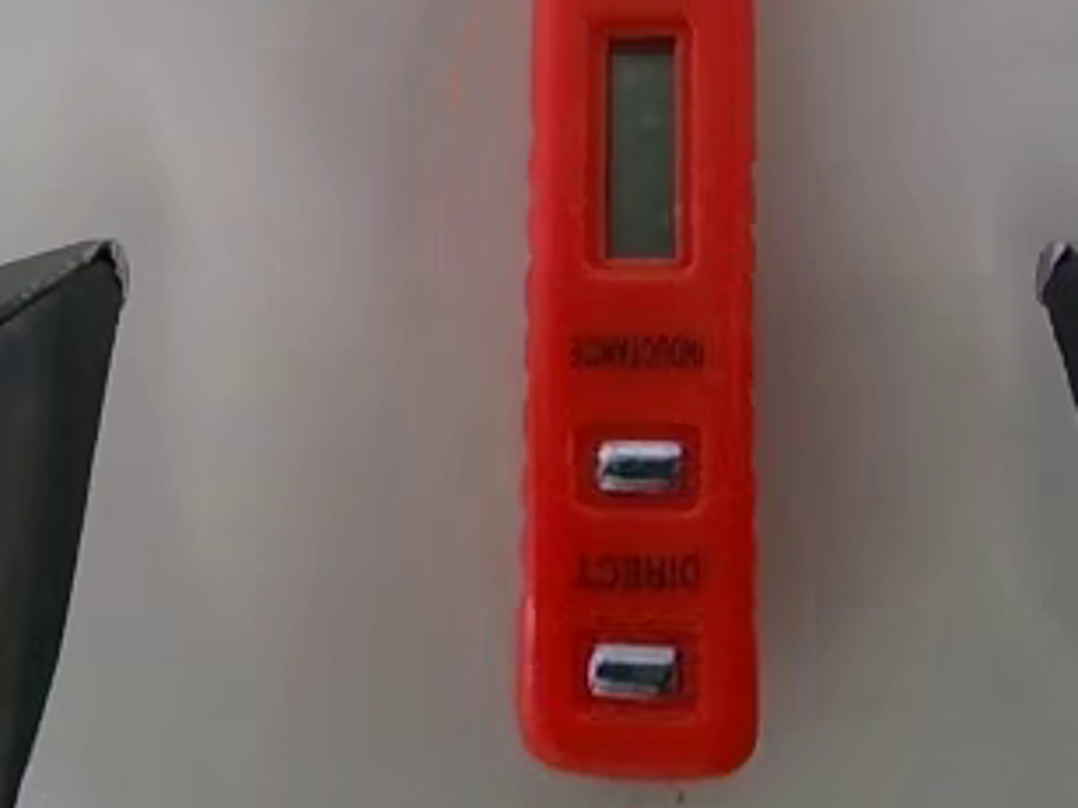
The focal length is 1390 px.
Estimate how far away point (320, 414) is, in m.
0.113
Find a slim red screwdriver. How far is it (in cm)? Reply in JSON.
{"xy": [645, 152], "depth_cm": 10.1}
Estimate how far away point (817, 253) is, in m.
0.109
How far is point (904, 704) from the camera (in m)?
0.103
